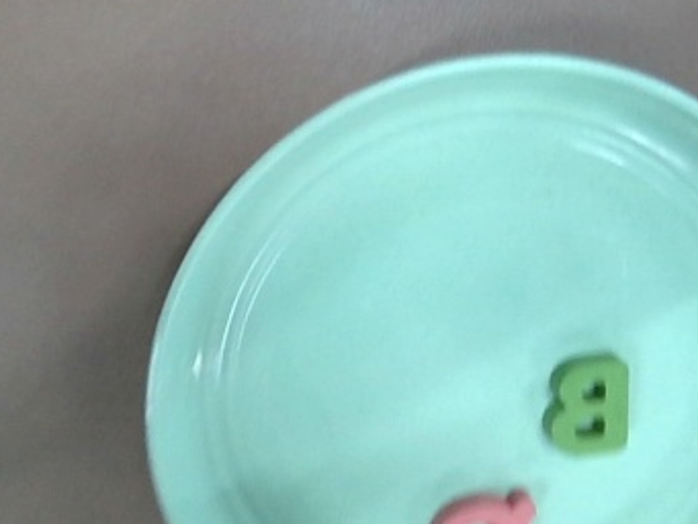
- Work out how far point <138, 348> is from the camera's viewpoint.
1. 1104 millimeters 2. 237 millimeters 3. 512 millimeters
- 2. 237 millimeters
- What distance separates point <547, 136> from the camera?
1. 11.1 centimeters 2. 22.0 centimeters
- 2. 22.0 centimeters
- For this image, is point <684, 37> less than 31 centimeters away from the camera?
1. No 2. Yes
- 2. Yes
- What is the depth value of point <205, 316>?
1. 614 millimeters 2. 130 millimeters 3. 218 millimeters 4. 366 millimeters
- 3. 218 millimeters
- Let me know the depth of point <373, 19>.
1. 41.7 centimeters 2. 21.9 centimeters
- 2. 21.9 centimeters
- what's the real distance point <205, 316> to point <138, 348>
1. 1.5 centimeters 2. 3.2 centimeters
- 2. 3.2 centimeters
